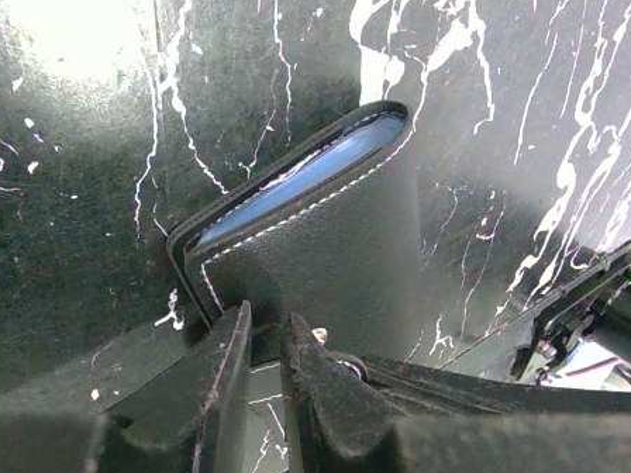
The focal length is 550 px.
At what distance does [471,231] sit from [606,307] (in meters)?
0.248

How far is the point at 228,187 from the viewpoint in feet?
0.462

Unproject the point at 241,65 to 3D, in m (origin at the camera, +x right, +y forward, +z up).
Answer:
(-0.017, 0.124, 0.038)

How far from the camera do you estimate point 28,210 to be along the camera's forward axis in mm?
108

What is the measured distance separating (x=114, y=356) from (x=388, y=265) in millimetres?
85

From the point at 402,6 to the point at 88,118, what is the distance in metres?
0.087

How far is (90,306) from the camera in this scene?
131mm

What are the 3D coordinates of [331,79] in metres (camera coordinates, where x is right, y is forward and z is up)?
(0.004, 0.145, 0.041)

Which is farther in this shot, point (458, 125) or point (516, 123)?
point (516, 123)

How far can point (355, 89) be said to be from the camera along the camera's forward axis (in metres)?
0.153

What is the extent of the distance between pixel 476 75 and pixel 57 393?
0.526ft

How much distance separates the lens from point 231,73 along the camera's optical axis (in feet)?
0.406

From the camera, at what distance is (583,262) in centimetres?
38.8

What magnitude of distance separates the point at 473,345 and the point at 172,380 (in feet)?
0.897

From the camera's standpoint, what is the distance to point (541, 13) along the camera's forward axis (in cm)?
19.3

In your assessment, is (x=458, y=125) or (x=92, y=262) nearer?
(x=92, y=262)

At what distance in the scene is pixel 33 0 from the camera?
9.0cm

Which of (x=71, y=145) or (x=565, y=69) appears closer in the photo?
(x=71, y=145)

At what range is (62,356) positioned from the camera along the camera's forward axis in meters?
0.133

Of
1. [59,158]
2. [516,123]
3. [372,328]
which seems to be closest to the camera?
[59,158]

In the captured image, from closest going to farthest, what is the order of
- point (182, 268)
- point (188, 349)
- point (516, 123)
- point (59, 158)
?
1. point (59, 158)
2. point (182, 268)
3. point (188, 349)
4. point (516, 123)

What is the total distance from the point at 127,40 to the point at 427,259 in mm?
161

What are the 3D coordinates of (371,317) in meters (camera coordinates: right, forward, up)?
(0.018, 0.184, -0.027)
